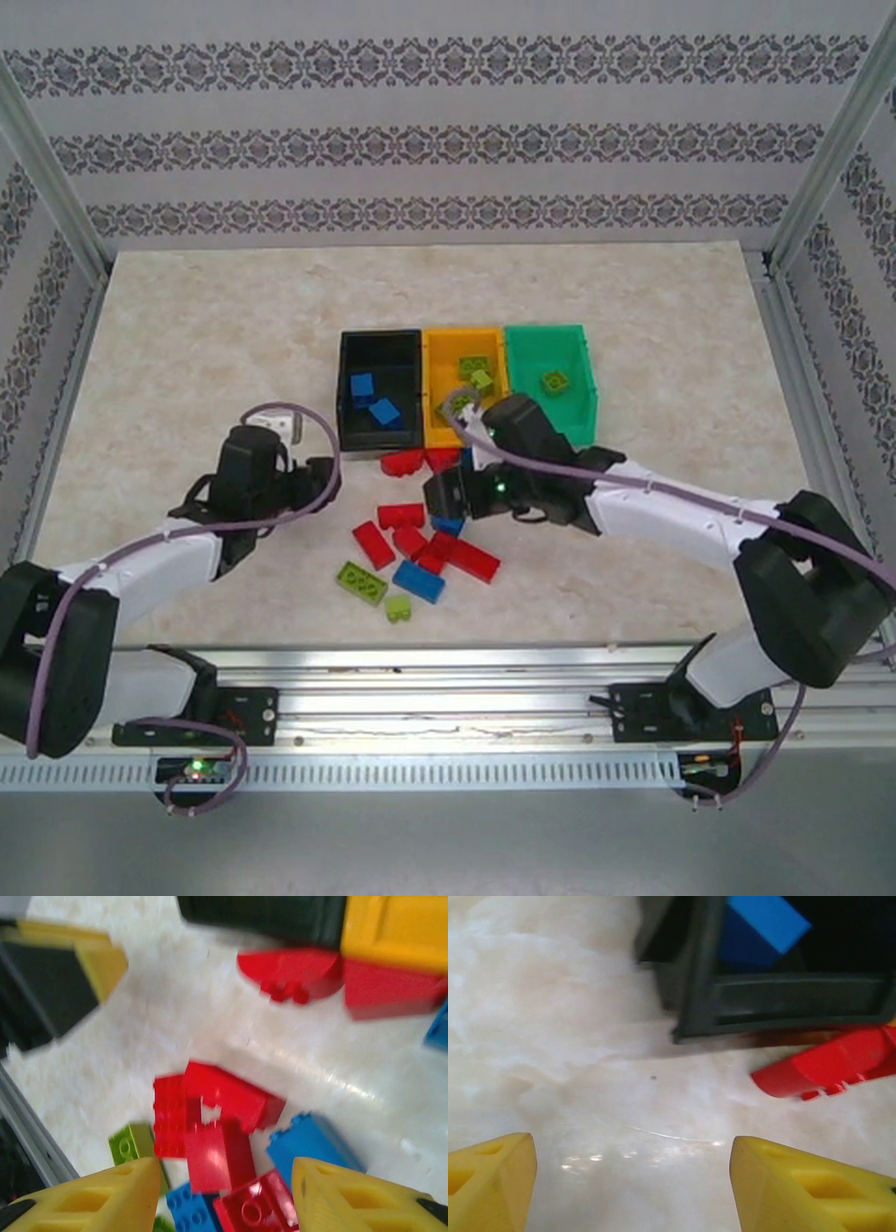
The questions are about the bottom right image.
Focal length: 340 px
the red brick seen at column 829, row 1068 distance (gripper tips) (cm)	11
